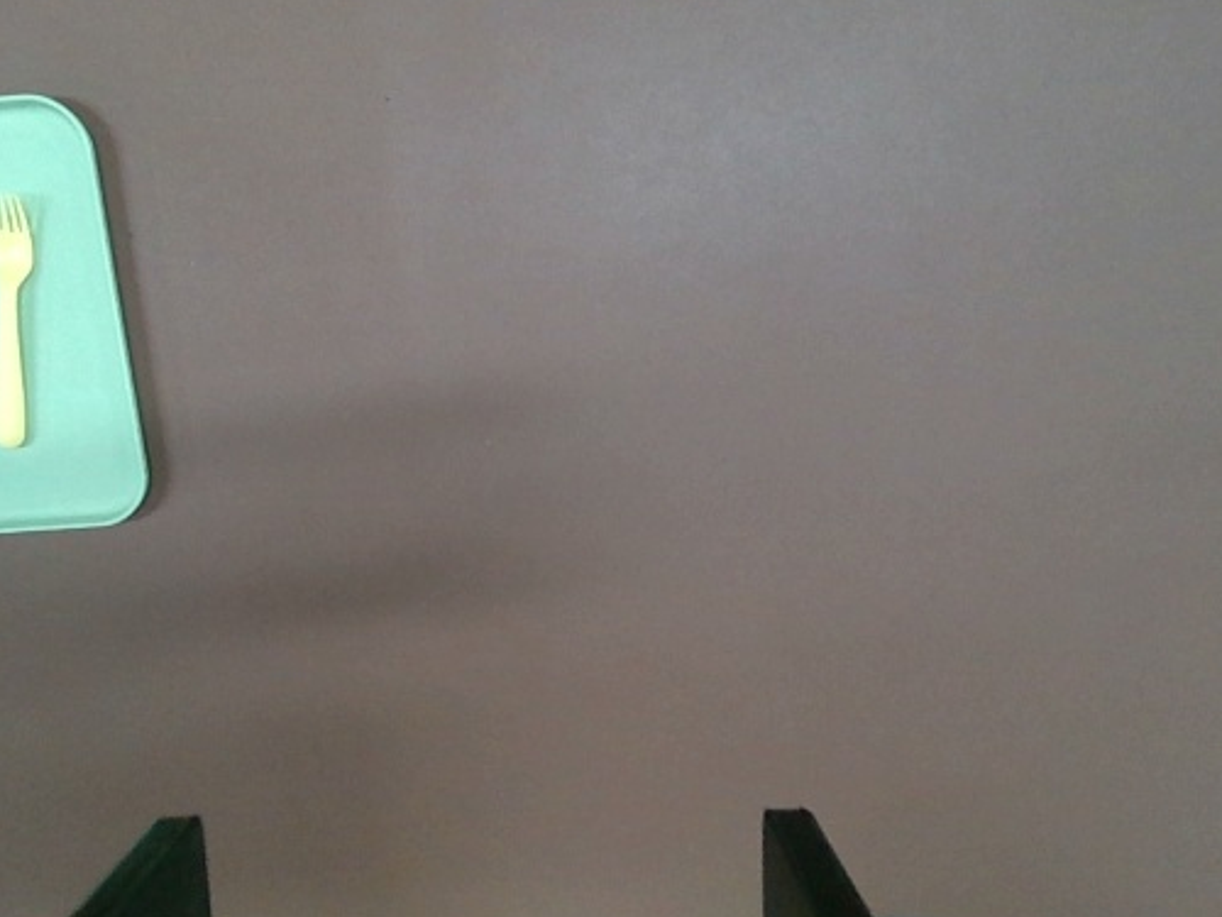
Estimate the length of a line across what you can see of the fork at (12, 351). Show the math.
True size ≈ 15.6 cm
Endpoints: (12, 196), (12, 446)
Size in the image = 446 - 196 = 250 px
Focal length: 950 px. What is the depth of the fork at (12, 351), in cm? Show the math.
Distance from the camera = focal length * true size / size in the image = 950 * 15.6 / 250 = 59.3 cm
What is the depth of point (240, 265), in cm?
58.3
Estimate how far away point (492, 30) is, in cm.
54.8
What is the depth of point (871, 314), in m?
0.580
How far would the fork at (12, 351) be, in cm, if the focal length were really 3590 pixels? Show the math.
Distance from the camera = focal length * true size / size in the image = 3590 * 15.6 / 250 = 224.0 cm
